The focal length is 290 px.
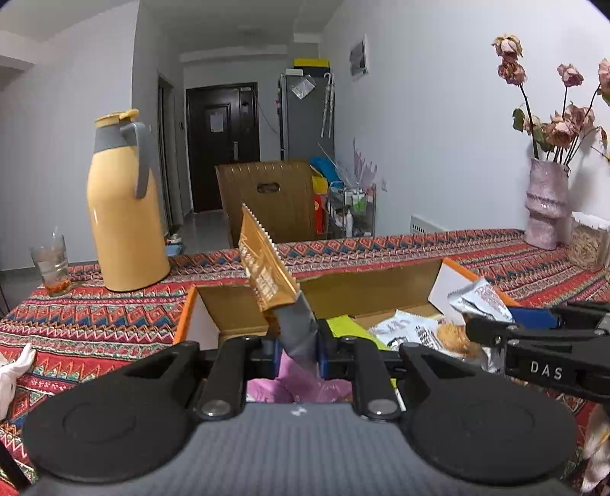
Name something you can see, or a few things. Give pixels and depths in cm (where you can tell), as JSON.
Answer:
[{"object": "yellow thermos jug", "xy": [122, 206], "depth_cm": 39.8}, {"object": "glass", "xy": [52, 263]}, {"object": "gold snack packet", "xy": [266, 267], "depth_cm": 10.9}]

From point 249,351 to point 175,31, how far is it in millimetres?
4270

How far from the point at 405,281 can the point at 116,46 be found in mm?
3077

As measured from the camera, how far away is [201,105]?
402.9 cm

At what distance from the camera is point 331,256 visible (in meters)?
0.566

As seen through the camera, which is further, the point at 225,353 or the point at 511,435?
the point at 225,353

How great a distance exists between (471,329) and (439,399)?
14.0cm

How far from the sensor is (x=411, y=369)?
0.268 ft

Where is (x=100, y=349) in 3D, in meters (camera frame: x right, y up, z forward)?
(-0.258, -0.122, 0.287)

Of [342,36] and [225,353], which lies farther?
[342,36]

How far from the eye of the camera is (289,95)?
2655 millimetres

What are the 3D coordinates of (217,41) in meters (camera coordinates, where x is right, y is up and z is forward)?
(-1.237, 3.187, 3.228)

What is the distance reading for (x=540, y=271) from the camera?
45.1 cm

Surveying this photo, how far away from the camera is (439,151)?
1227mm

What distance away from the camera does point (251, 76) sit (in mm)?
3969

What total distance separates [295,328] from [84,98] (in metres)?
3.094

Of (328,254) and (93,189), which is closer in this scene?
(93,189)

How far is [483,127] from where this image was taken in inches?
35.15
